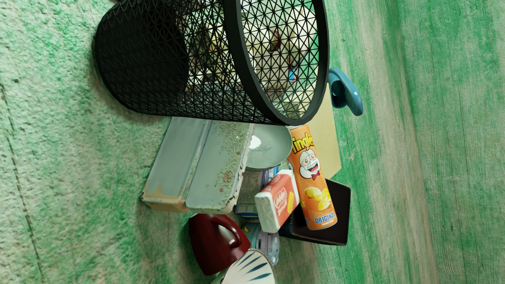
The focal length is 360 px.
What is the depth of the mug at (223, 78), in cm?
64.3
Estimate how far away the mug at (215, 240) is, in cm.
56.5
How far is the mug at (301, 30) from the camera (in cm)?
88.7
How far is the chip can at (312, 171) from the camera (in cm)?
73.4
